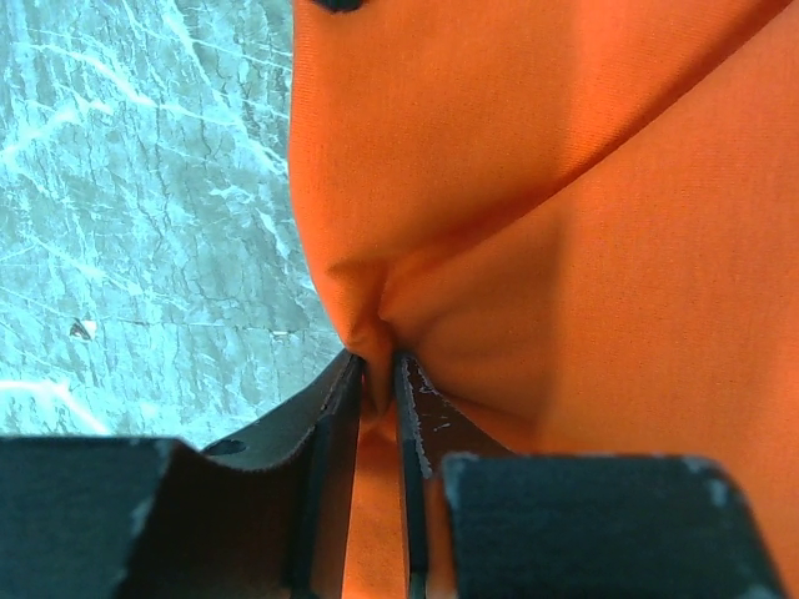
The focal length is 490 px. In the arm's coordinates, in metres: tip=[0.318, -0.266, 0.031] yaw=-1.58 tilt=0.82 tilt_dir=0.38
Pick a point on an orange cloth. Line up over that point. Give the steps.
Orange cloth: pixel (544, 192)
Spot straight below the gripper: (378, 360)
Gap right in the picture ≈ 0.046 m
Gap up in the picture ≈ 0.049 m
Picture right, in the arm's axes = (cos(yaw), sin(yaw)) = (cos(-1.58), sin(-1.58)) = (-0.009, -1.000)
Picture up, in the arm's axes = (-sin(yaw), cos(yaw)) = (1.000, -0.009)
Move = gap right · picture right + gap up · picture up = 0.046 · (-0.009, -1.000) + 0.049 · (1.000, -0.009) = (0.049, -0.046) m
Goal = tip + move = (0.318, -0.266) + (0.049, -0.046) = (0.367, -0.312) m
Length of the move = √(0.049² + (-0.046)²) = 0.067 m
Already lined up (within 0.02 m)? 0.067 ≥ 0.02, so no
